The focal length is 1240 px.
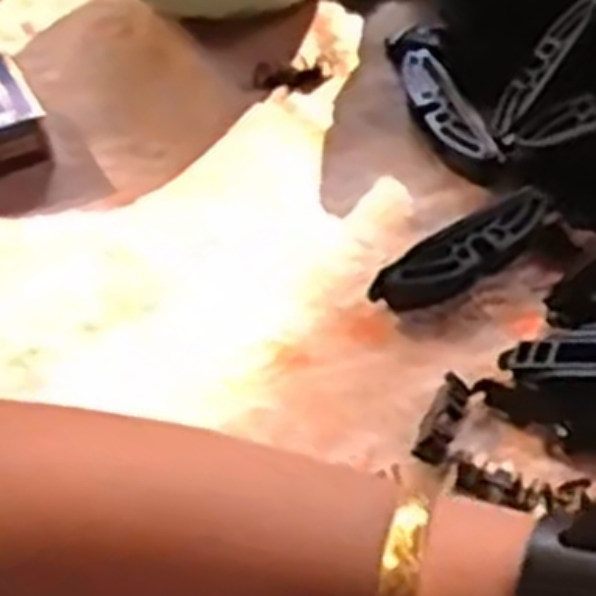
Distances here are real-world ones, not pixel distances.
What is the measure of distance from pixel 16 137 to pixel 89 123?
33mm

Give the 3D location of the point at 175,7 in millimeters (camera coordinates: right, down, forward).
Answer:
(-59, -140, 591)

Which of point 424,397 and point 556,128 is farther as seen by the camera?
point 556,128

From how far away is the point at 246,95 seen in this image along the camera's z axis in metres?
0.54

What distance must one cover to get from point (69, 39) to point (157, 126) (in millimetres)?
89

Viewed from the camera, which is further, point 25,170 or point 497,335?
point 25,170

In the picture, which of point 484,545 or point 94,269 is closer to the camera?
point 484,545

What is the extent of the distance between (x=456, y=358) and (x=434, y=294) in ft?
0.10

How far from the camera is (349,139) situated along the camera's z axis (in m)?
0.51

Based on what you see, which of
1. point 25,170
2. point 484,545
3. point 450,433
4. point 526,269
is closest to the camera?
point 484,545

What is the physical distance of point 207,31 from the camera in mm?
565

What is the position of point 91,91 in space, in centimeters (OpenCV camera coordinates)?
(-9.2, -9.2, 54.8)

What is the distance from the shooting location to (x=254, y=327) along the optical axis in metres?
0.45

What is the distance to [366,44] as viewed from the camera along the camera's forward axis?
0.56m

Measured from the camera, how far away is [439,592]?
0.27 m

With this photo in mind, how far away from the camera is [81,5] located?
60.4 centimetres

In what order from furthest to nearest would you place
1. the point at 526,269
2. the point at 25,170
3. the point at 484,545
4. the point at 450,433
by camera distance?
the point at 25,170 > the point at 526,269 > the point at 450,433 > the point at 484,545

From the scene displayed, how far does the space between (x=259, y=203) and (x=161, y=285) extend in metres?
0.05

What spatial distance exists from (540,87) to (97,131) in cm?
18.4

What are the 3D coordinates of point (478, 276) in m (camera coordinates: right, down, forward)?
(0.067, -0.008, 0.461)

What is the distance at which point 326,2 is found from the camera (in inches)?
22.76

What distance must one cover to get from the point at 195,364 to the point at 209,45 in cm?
18.8

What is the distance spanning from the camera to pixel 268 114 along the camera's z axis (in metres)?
0.53
